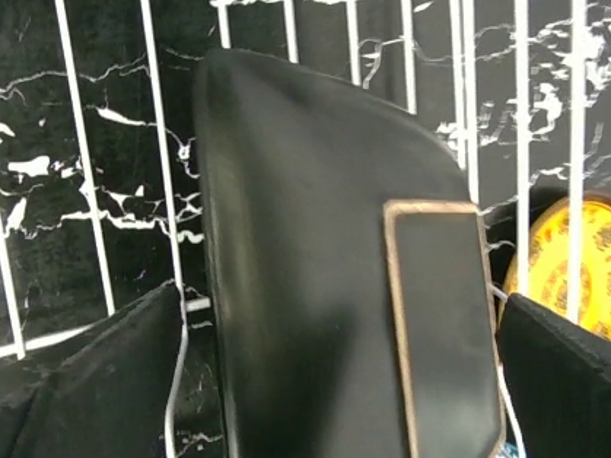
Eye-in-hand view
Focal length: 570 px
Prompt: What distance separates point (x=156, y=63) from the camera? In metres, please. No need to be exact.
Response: About 0.25 metres.

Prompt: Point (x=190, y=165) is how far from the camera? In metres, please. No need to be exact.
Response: Point (x=190, y=165) sits about 0.26 metres away.

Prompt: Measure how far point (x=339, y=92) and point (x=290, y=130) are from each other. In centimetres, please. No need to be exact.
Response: Estimated: 4 centimetres.

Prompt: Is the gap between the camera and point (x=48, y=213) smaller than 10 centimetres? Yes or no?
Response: No

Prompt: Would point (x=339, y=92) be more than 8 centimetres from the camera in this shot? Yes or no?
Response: Yes

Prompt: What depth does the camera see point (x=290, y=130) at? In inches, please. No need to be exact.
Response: 6 inches, roughly.

